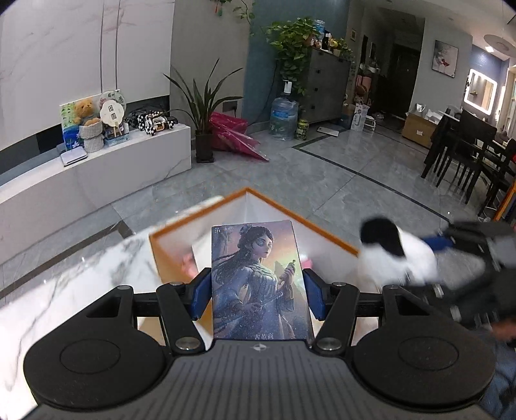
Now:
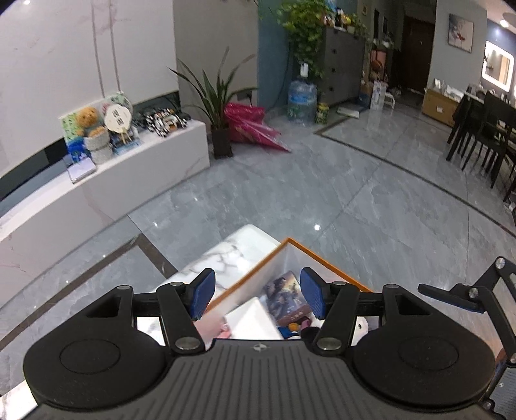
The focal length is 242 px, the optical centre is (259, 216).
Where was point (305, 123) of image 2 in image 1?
[285, 137]
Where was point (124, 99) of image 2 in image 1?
[120, 96]
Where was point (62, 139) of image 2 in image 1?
[59, 125]
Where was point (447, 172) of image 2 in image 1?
[420, 187]
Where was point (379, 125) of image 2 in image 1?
[356, 144]
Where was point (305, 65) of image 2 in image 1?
[289, 82]
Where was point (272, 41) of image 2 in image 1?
[260, 58]
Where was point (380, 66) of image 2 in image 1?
[365, 90]
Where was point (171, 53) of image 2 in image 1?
[167, 59]
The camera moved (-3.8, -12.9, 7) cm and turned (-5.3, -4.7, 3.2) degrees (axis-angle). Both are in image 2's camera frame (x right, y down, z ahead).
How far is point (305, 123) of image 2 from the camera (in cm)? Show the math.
In image 1: (285, 137)
Lens distortion: too large to triangulate
Estimated depth ≈ 206.5 cm
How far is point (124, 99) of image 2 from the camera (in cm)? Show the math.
In image 1: (120, 96)
Lens distortion: too large to triangulate
Estimated depth ≈ 104.8 cm
